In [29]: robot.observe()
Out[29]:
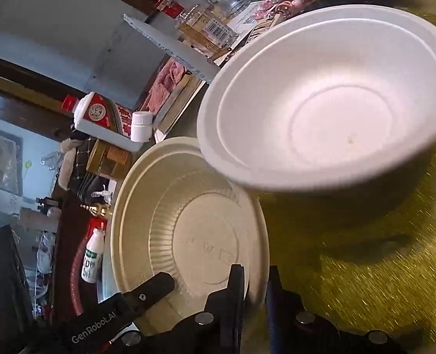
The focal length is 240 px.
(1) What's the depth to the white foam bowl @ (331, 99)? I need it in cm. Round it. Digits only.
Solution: 15
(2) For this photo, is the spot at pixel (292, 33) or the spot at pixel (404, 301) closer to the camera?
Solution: spot at pixel (404, 301)
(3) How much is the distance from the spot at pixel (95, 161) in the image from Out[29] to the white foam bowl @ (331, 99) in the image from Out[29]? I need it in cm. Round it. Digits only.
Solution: 42
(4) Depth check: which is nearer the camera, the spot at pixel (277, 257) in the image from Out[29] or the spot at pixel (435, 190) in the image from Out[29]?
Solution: spot at pixel (435, 190) in the image from Out[29]
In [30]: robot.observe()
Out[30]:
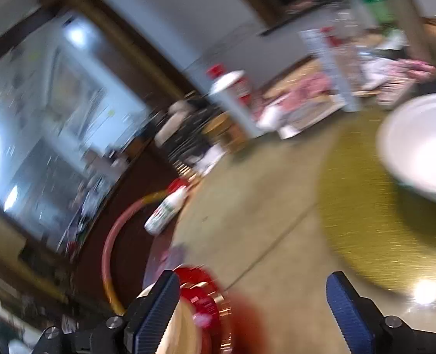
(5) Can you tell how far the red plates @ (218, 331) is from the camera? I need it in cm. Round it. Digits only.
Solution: 22
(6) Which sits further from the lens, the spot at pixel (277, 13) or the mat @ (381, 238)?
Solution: spot at pixel (277, 13)
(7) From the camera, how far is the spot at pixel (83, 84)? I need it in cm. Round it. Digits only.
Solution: 147
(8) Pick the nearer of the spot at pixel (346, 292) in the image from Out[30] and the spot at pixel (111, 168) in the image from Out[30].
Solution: spot at pixel (346, 292) in the image from Out[30]
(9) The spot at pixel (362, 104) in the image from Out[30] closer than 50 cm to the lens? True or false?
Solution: true
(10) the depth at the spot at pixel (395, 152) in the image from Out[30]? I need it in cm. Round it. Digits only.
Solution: 19
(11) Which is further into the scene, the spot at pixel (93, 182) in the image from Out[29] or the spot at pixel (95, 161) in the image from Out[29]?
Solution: spot at pixel (93, 182) in the image from Out[29]
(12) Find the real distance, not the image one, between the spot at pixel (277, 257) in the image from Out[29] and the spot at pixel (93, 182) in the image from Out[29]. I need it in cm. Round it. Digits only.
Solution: 60
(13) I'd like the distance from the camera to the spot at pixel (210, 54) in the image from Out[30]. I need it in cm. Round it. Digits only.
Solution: 175
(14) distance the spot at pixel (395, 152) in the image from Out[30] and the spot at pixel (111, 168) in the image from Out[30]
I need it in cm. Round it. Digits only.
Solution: 138
